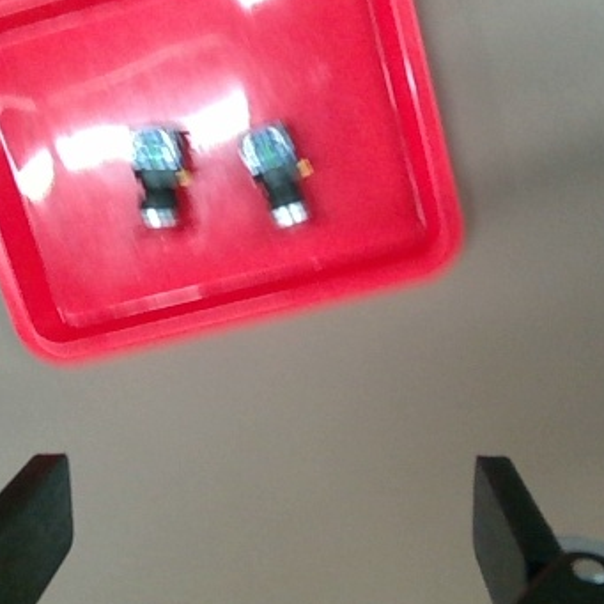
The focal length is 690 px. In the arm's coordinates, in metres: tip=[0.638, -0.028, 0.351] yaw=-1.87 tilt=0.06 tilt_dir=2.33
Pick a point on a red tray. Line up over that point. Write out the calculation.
Red tray: pixel (234, 27)
Where the gripper would land: (318, 255)
Offset right in the picture ≈ -0.055 m
Offset up in the picture ≈ 0.166 m
Picture right, in the arm's axes = (cos(yaw), sin(yaw)) = (cos(-1.87), sin(-1.87)) = (-0.295, -0.956)
Picture up, in the arm's axes = (-sin(yaw), cos(yaw)) = (0.956, -0.295)
Move = offset right × picture right + offset up × picture up = -0.055 × (-0.295, -0.956) + 0.166 × (0.956, -0.295) = (0.175, 0.004) m
Target = tip + move = (0.638, -0.028) + (0.175, 0.004) = (0.813, -0.024) m
Distance to move = √(0.175² + 0.004²) = 0.175 m
Lined up already (within 0.02 m)? 0.175 ≥ 0.02, so no
